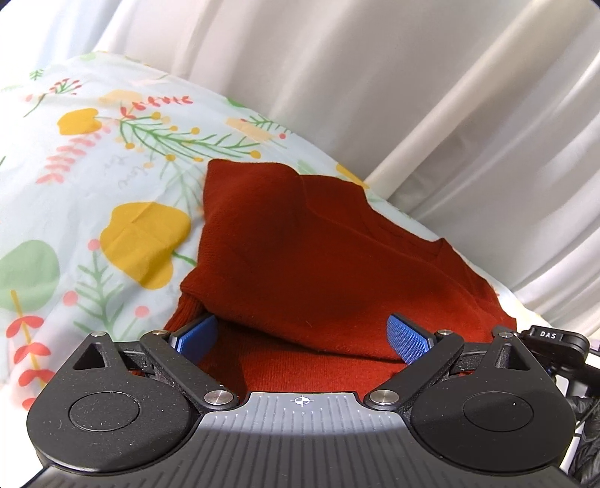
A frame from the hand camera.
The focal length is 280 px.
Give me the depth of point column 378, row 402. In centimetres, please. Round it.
about 6 centimetres
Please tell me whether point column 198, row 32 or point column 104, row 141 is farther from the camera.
point column 198, row 32
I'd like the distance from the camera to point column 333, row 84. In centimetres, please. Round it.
about 36 centimetres
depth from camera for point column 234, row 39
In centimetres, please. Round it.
about 34 centimetres
